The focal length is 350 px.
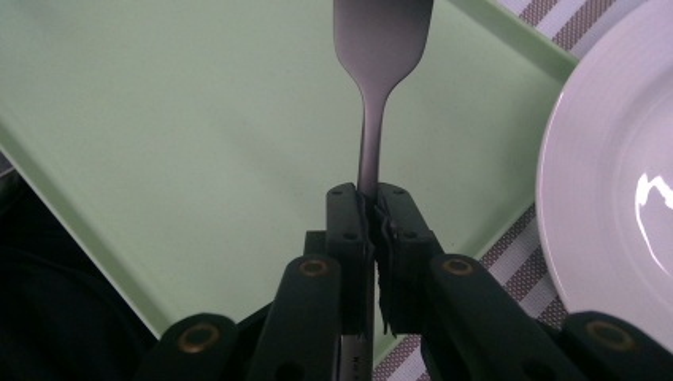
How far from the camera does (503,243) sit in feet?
0.619

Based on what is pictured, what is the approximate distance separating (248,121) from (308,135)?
0.041 metres

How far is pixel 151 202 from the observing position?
8.90 inches

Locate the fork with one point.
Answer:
[375, 96]

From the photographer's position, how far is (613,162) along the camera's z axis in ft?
0.543

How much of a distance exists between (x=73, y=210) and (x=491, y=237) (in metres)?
0.266

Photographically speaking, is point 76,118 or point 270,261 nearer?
point 270,261

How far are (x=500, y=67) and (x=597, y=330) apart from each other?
17.6cm

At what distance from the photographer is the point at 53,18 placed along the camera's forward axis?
0.831 feet

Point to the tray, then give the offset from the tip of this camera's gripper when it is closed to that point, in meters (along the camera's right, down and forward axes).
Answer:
[159, 126], offset (-0.127, -0.049, 0.117)

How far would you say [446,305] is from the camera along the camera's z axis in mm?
62

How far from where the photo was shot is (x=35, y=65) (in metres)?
0.252

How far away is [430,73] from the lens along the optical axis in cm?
20.2

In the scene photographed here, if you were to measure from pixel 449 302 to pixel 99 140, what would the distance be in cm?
26.0

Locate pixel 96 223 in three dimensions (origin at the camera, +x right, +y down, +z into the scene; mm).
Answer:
(-161, 22, 230)

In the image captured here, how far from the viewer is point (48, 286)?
0.956ft

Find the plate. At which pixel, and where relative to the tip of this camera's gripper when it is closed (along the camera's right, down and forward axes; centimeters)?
(610, 183), offset (12.5, -1.0, 5.4)

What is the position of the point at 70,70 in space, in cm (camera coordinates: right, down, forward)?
(-19.1, -8.6, 24.6)

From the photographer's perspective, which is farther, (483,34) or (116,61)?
(116,61)

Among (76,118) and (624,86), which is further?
(76,118)
